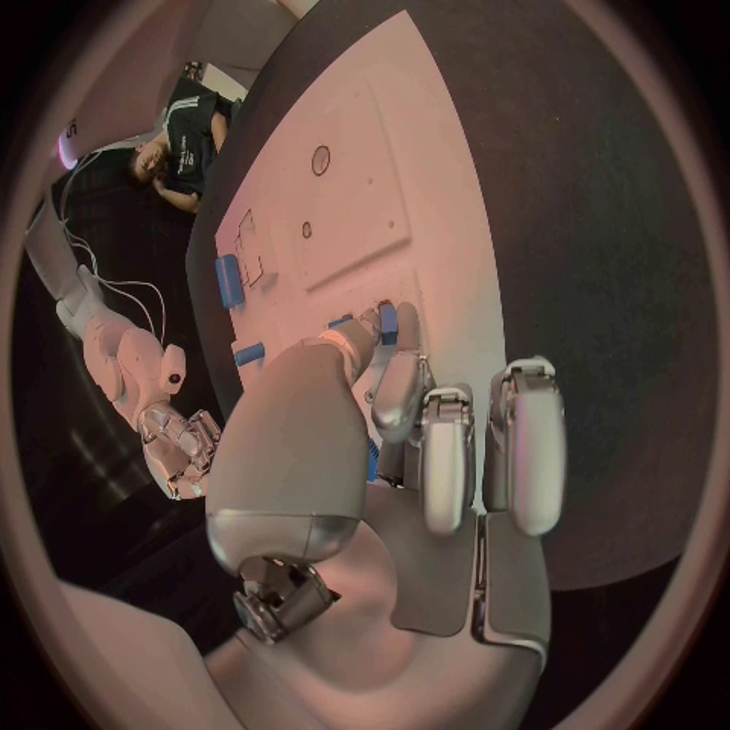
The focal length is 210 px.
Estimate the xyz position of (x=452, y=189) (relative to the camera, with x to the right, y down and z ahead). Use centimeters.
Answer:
(5.5, -9.2, 10.9)

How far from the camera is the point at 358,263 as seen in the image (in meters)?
0.158

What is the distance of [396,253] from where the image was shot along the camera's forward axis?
14.1 centimetres

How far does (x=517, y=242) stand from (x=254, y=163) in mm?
299

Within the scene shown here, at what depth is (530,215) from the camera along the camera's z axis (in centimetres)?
9.1

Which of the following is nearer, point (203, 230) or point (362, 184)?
point (362, 184)

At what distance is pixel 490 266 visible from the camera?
4.40 inches

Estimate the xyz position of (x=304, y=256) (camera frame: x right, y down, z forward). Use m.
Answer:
(-0.060, -0.084, 0.182)

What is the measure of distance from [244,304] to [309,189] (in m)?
0.192

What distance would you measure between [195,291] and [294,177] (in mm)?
523

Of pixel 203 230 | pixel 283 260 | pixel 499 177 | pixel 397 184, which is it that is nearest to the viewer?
pixel 499 177

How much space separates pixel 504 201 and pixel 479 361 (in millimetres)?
87

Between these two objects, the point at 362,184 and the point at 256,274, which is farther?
the point at 256,274

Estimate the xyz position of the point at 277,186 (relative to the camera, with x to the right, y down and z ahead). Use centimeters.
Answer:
(-10.0, -15.8, 18.1)

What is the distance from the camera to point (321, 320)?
194mm

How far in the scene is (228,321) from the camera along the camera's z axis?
0.341 metres

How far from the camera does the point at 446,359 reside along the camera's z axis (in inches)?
5.66

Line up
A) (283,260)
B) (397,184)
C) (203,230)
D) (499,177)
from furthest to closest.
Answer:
1. (203,230)
2. (283,260)
3. (397,184)
4. (499,177)

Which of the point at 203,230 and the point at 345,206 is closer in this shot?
the point at 345,206

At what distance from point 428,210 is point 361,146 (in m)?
0.069

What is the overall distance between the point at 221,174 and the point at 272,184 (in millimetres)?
214

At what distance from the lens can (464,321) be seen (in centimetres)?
13.0

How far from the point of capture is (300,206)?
0.558 ft
